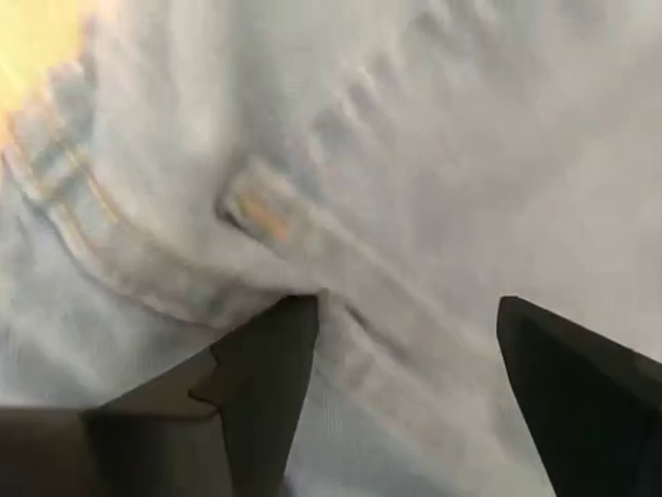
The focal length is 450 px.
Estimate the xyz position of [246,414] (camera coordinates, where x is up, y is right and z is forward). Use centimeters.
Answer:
(-2.5, -1.3, 6.8)

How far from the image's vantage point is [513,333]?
0.096m

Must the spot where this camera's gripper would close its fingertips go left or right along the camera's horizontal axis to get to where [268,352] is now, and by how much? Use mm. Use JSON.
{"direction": "left", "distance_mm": 29}

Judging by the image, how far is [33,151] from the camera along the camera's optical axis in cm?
9.0

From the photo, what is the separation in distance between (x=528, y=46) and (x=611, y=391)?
0.084 meters

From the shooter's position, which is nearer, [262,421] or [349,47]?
[262,421]

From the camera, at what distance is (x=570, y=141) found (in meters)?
0.117

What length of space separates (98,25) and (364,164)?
0.202ft

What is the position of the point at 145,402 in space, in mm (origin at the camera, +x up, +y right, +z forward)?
(-20, -25, 61)

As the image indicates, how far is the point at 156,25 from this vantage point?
9.3cm

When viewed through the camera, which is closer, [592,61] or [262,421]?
[262,421]

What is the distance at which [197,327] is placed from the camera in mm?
107

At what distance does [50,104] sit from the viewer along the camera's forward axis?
0.296ft

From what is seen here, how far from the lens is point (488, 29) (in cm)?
10.4

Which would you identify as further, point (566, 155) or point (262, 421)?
point (566, 155)

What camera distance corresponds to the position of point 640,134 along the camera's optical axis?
0.120 meters

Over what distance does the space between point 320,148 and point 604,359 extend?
7.1 centimetres

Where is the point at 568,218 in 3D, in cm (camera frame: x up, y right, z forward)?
(0.9, 6.9, 12.4)

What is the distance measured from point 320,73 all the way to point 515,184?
0.059 metres

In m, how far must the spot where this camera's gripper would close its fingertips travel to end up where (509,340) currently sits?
0.024

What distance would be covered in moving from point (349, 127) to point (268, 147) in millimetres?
20

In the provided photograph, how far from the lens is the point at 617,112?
116 millimetres

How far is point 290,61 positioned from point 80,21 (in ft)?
0.138

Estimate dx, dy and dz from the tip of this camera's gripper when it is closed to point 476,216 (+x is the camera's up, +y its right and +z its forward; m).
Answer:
(0.027, 0.021, 0.010)
